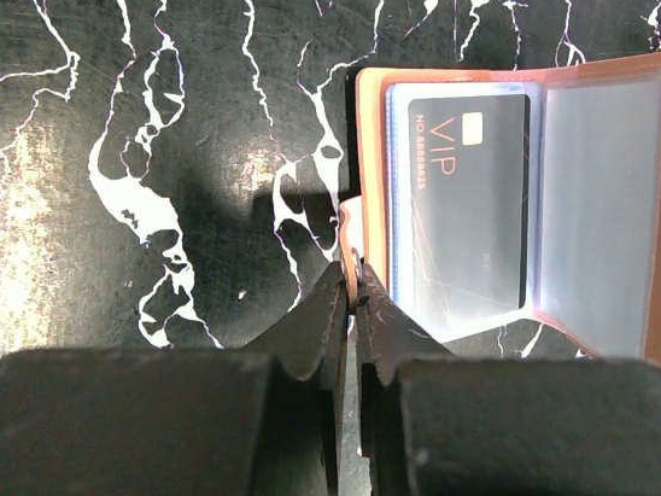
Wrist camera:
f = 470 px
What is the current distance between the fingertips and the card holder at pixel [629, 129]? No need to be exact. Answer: Approximately 9 cm
